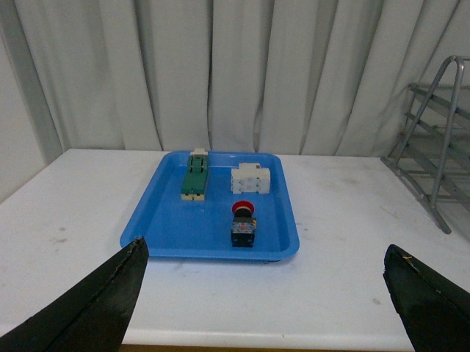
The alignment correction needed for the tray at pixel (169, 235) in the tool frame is 114 millimetres left and 246 millimetres down.
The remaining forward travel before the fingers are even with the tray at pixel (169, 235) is 289 millimetres.
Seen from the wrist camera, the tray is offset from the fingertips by 114 millimetres left.
